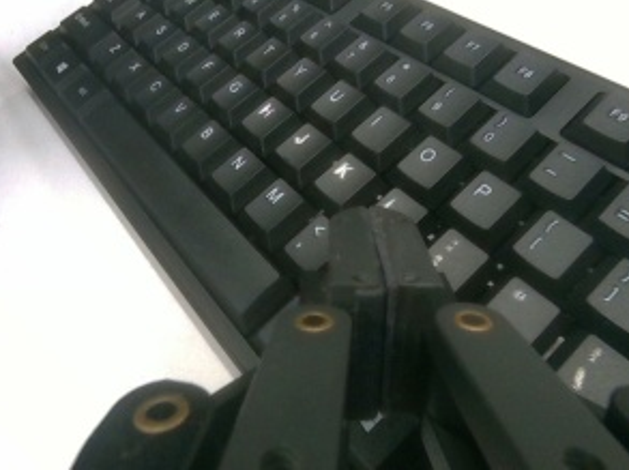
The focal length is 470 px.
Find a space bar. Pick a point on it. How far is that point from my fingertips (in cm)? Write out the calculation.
Where the fingertips would meet: at (362, 239), depth ~ 11.2 cm
Space bar: at (247, 288), depth ~ 12.3 cm
Forward = object depth - fingertip depth = 12.3 - 11.2 = 1.1 cm
Right of the fingertips ~ -2.9 cm
Down from the fingertips ~ 1.4 cm
Distance = sqrt(forward**2 + right**2 + down**2) = sqrt(1.1**2 + (-2.9)**2 + 1.4**2) = 3.4 cm
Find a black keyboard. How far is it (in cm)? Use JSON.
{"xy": [267, 93], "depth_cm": 16.4}
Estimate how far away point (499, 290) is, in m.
0.106
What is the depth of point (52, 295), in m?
0.159
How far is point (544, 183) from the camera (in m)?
0.117
